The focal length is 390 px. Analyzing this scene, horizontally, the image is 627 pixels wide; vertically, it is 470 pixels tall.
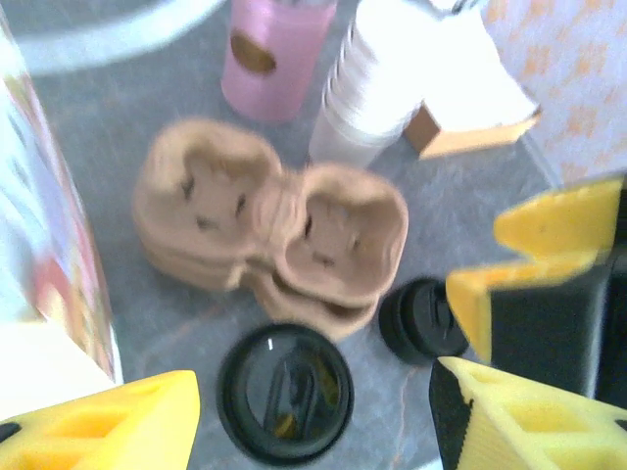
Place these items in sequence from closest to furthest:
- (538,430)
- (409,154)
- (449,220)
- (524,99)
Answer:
1. (538,430)
2. (449,220)
3. (409,154)
4. (524,99)

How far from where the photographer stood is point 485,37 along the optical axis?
61.6 cm

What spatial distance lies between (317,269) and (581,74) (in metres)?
0.616

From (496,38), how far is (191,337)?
0.788 meters

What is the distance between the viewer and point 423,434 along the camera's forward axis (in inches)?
14.46

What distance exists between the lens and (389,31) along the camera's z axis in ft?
0.995

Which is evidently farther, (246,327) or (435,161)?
(435,161)

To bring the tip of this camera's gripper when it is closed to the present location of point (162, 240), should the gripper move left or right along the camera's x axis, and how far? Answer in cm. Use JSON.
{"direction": "left", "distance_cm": 11.0}

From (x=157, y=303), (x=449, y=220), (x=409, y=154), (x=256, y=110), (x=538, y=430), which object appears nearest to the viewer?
(x=538, y=430)

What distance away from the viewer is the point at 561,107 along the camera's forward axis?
0.665 meters

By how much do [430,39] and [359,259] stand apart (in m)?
0.193

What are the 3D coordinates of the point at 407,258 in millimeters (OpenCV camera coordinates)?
(115, 26, 452)

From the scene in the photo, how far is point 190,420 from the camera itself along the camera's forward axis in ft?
0.294

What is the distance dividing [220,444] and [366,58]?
331 millimetres

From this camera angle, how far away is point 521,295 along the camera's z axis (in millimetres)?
134

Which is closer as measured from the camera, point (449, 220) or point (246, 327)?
point (246, 327)

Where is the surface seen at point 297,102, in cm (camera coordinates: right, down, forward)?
(-1.4, -16.7, 48.1)

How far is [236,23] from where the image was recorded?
38.9 cm

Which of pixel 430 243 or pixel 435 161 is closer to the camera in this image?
pixel 430 243

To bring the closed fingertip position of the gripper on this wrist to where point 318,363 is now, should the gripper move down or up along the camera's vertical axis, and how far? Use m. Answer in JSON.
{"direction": "down", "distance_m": 0.047}

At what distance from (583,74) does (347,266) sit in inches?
22.90

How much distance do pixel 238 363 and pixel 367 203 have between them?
17.0 centimetres

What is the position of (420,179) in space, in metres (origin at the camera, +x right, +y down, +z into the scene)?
(0.150, -0.076, 0.516)

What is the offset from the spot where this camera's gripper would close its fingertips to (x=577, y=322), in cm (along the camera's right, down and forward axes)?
(8.6, -0.6, 3.1)

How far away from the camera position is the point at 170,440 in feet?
0.256

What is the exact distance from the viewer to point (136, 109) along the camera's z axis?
434 mm

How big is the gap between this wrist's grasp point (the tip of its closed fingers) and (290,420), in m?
0.153
